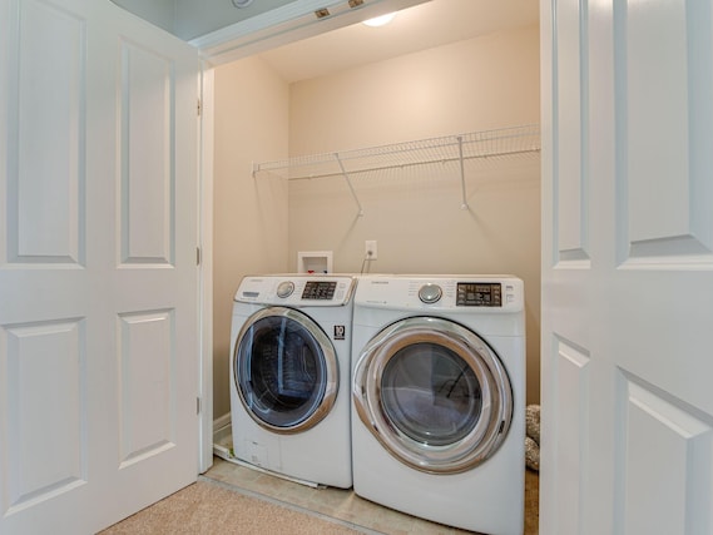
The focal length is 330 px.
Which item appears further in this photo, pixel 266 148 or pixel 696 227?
pixel 266 148

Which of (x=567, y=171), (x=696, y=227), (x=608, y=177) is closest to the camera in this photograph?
(x=696, y=227)

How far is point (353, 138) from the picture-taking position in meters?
2.27

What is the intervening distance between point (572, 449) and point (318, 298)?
99 cm

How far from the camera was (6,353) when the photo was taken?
100 centimetres

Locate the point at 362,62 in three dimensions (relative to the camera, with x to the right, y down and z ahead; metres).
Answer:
(0.04, -1.40, 2.23)

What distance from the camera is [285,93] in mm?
2454

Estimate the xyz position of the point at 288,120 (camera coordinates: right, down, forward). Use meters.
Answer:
(-0.51, -1.11, 2.48)

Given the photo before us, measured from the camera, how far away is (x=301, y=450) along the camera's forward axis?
1461 mm

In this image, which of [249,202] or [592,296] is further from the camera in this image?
[249,202]

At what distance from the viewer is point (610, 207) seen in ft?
1.91

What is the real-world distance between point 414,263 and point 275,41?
1383 mm

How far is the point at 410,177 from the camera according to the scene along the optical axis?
6.95ft

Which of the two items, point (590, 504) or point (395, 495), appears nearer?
point (590, 504)

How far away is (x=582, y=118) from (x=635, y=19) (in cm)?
21

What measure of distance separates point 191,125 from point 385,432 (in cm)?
156

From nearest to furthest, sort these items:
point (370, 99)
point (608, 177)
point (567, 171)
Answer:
point (608, 177), point (567, 171), point (370, 99)

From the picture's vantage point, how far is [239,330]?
1.58 metres

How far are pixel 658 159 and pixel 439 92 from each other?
1.85 meters

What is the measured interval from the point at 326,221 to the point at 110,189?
4.34 ft

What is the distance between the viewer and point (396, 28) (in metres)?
1.90

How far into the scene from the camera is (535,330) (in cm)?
182

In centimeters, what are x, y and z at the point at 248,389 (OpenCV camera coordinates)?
(-51, 57, 156)
